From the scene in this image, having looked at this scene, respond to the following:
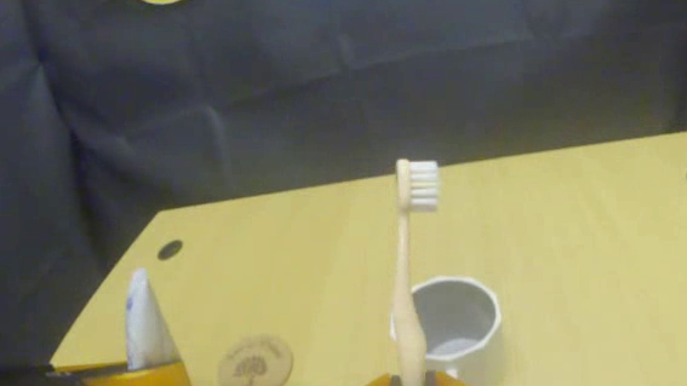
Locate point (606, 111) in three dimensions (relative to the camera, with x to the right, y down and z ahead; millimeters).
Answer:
(410, -151, 502)

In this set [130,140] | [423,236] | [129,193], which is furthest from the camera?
[129,193]

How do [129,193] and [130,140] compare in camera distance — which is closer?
[130,140]

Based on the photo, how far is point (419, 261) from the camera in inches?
17.03

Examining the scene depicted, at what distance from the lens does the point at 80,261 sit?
31.41 inches

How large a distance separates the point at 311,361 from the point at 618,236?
0.364 metres

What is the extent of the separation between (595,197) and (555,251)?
0.120 m

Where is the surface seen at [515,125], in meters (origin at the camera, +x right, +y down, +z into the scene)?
(0.271, -0.125, 0.568)

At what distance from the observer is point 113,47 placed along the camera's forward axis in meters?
0.705

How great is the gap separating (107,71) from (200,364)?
0.748 meters

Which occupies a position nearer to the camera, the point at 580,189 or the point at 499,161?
the point at 580,189

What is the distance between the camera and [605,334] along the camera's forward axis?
26.1cm

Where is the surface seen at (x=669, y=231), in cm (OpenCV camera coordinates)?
(35.9, 4.9, 31.9)

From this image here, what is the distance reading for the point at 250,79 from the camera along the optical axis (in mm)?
667

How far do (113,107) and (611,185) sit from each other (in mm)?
1001

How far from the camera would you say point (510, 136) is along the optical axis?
58.0cm

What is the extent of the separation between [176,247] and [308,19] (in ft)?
1.593

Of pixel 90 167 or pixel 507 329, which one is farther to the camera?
pixel 90 167

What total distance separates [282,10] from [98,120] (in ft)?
1.907

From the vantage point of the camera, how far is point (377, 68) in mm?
590

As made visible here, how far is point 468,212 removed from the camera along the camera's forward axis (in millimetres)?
482

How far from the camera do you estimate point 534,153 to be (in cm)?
58.2

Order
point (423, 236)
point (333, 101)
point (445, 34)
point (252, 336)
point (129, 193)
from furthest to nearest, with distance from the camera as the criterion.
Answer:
point (129, 193), point (333, 101), point (445, 34), point (423, 236), point (252, 336)
